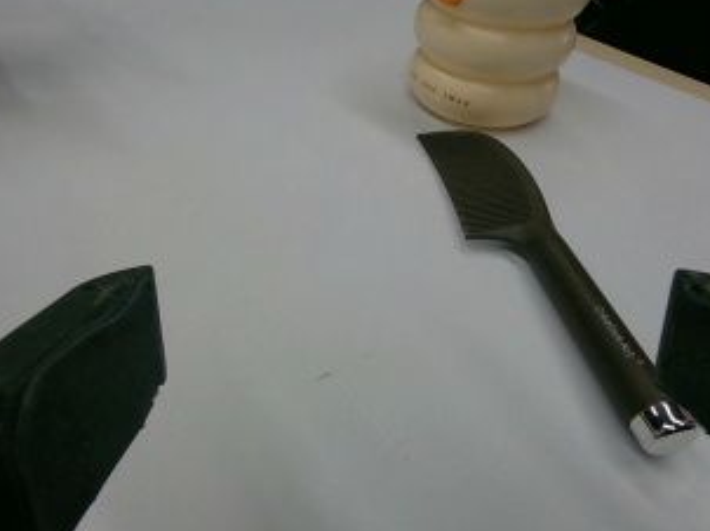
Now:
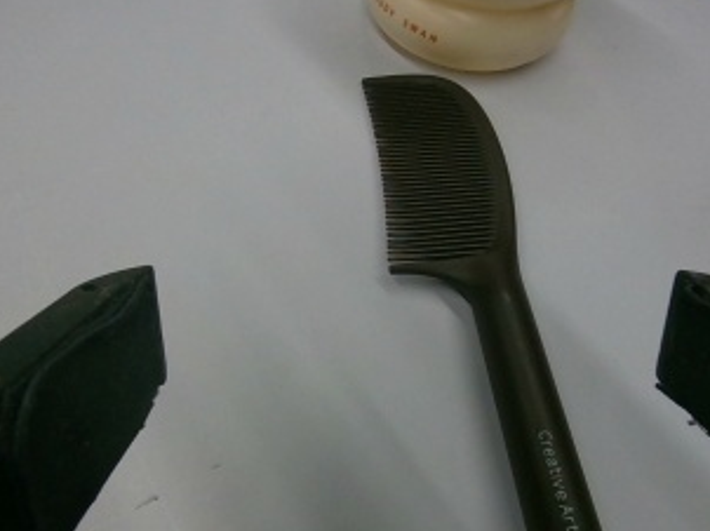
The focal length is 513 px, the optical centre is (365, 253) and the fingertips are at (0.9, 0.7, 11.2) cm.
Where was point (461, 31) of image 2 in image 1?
[485, 98]
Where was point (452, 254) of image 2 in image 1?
[507, 223]
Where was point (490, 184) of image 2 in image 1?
[523, 185]
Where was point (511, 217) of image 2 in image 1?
[543, 202]
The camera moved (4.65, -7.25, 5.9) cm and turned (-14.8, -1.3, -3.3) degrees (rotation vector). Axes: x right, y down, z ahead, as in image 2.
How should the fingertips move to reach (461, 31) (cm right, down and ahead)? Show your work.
In image 1: (485, 98)
Lens distortion: small
With the camera's turn undone = (485, 98) rotated by (14.8, 1.3, 3.3) degrees = (527, -55)
Disparity in y = -55 − 31 = -86 px
Pixels from centre = -55 − 253 = -308 px
Depth = (focal length × move down − pixels from centre × move ahead) ÷ disparity = (513 × (-7.25) − (-308) × 5.9) ÷ (-86) = (-3719.25 − (-1817.2)) ÷ (-86) = -1902.05 ÷ (-86) = 22.1 cm
Right of the camera = (x − centre x) × depth ÷ focal length = (461 − 365) × 22.1 ÷ 513 = 4.1 cm
Down from the camera = (y − centre y) × depth ÷ focal length = (31 − 253) × 22.1 ÷ 513 = -9.6 cm
From the fingertips = (right, down, depth) − fingertips = (4.1, -9.6, 22.1) − (0.9, 0.7, 11.2) = (3.2, -10.3, 10.9) cm
If I closed now, would that point be between the fingertips? no
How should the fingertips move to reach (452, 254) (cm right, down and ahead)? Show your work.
In image 1: (507, 223)
Lens distortion: small
With the camera's turn undone = (507, 223) rotated by (14.8, 1.3, 3.3) degrees = (532, 94)
Disparity in y = 94 − 254 = -160 px
Pixels from centre = 94 − 253 = -159 px
Depth = (focal length × move down − pixels from centre × move ahead) ÷ disparity = (513 × (-7.25) − (-159) × 5.9) ÷ (-160) = (-3719.25 − (-938.1)) ÷ (-160) = -2781.15 ÷ (-160) = 17.4 cm
Right of the camera = (x − centre x) × depth ÷ focal length = (452 − 365) × 17.4 ÷ 513 = 3.0 cm
Down from the camera = (y − centre y) × depth ÷ focal length = (254 − 253) × 17.4 ÷ 513 = 0.0 cm
From the fingertips = (right, down, depth) − fingertips = (3.0, 0.0, 17.4) − (0.9, 0.7, 11.2) = (2.1, -0.7, 6.2) cm
If I closed now, would that point be between the fingertips? no
